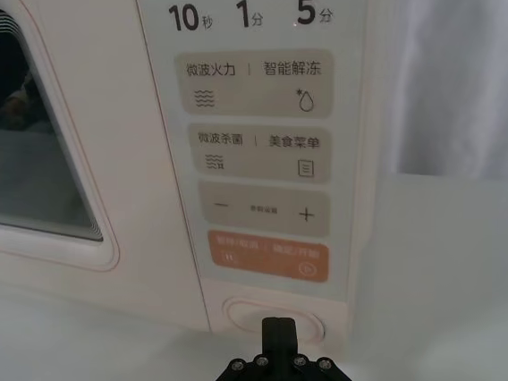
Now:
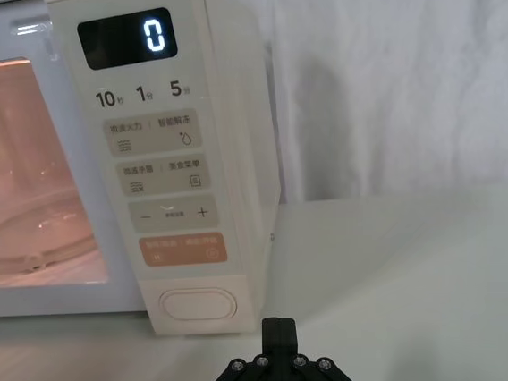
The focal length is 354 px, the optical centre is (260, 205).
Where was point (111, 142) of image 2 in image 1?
[185, 90]
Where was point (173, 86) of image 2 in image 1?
[302, 4]
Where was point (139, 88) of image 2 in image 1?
[242, 4]
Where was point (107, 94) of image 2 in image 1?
[188, 9]
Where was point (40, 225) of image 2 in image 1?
hidden
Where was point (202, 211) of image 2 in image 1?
[306, 213]
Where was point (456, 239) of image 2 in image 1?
out of view
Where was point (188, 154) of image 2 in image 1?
[303, 126]
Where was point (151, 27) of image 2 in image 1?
out of view
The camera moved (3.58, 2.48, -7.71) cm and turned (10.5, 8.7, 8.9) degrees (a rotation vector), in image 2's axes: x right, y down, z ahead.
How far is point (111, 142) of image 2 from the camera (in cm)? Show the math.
Same point in image 1: (185, 90)
Lens distortion: small
With the camera's turn undone = (185, 90) rotated by (-10.5, -8.7, -8.9) degrees = (118, 172)
Shift in y = 172 - 142 = 30 px
Pixels from centre = 172 - 205 = -33 px
Depth = (focal length · move down - pixels from centre · move ahead) / shift = (354 · 2.48 - (-33) · (-7.71)) / 30 = (877.92 - 254.43) / 30 = 623.49 / 30 = 20.8 cm
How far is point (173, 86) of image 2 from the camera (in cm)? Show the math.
Same point in image 1: (302, 4)
Lens distortion: small
With the camera's turn undone = (302, 4) rotated by (-10.5, -8.7, -8.9) degrees = (223, 83)
Shift in x = 223 - 173 = 50 px
Pixels from centre = 223 - 260 = -37 px
Depth = (focal length · move right - pixels from centre · move ahead) / shift = (354 · 3.58 - (-37) · (-7.71)) / 50 = (1267.32 - 285.27) / 50 = 982.05 / 50 = 19.6 cm
